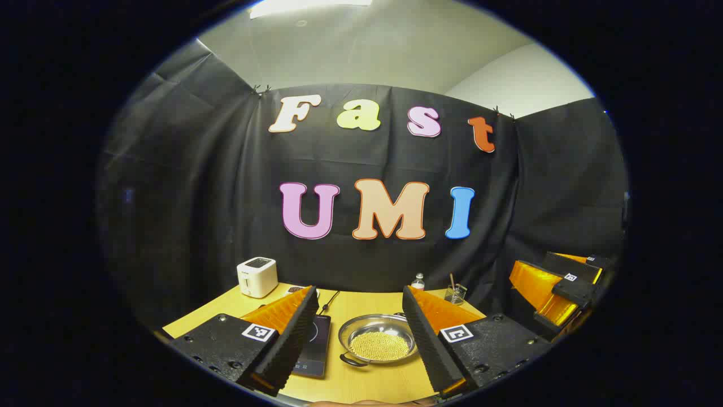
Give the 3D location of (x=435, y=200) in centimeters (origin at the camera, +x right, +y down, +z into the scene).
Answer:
(35.8, -3.4, 83.0)

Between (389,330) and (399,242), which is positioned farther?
(399,242)

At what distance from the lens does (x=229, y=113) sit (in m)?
0.71

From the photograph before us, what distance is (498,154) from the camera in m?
0.77

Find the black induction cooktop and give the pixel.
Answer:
(314, 345)

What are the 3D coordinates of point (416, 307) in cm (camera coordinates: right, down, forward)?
(3.7, 7.9, 10.2)

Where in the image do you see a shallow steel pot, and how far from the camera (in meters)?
(377, 340), 0.416 meters

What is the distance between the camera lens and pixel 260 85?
913 mm

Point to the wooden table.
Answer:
[361, 384]

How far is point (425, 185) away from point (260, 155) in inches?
35.42

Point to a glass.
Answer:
(455, 294)

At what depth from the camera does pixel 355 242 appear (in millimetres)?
839

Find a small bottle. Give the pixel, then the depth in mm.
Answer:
(417,281), 676 mm

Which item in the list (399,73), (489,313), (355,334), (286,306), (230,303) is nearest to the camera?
(286,306)

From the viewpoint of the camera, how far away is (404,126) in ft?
2.78

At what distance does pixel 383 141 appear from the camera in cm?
84.4

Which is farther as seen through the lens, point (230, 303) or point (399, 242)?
point (399, 242)

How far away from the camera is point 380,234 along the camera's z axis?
834 millimetres

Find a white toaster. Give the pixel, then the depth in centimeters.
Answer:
[257,277], 61.3 centimeters

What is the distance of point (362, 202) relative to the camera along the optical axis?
0.82 m

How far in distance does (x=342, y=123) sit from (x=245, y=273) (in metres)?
0.94

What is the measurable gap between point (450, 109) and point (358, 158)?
66.8cm

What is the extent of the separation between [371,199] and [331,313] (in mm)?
593
